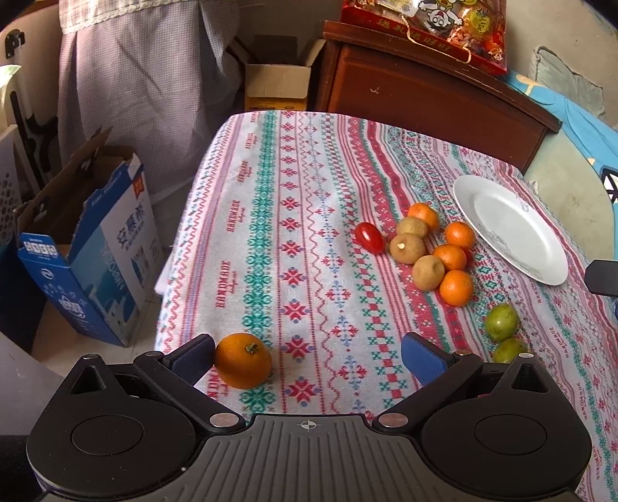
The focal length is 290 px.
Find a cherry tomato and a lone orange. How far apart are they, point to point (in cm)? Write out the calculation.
Cherry tomato: at (369, 238), depth ≈ 23.5 cm
Lone orange: at (243, 360), depth ≈ 13.3 cm
Offset in the image plane ≈ 10.8 cm
Depth offset = 23.5 − 13.3 = 10.2 cm
Total distance = √(offset in the image plane² + depth offset²) = √(10.8² + 10.2²) = 14.9 cm
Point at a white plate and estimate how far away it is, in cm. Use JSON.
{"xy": [509, 228], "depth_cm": 31.8}
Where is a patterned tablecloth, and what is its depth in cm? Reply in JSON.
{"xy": [270, 231], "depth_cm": 23.4}
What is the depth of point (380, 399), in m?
0.156
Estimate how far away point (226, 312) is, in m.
0.179
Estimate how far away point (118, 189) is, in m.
0.357
